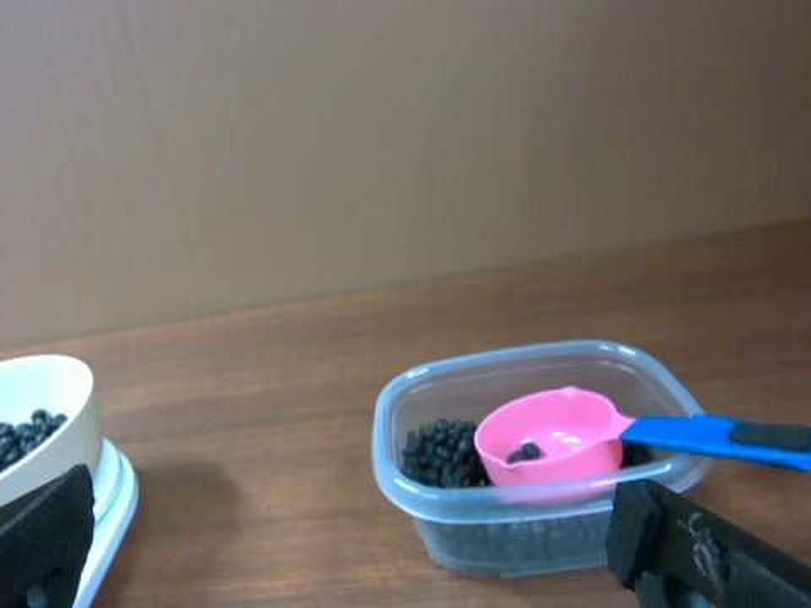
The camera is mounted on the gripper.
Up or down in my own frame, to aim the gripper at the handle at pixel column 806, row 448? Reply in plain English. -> Go down.
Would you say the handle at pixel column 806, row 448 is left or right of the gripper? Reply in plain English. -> Right, that's it.
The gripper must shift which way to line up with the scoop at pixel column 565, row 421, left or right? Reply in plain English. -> The answer is right.
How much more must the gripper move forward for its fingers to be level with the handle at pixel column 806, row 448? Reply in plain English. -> Roughly 9.4 cm ahead of the tips.
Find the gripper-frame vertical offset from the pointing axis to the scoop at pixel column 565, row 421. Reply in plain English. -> Move 12.0 cm down.
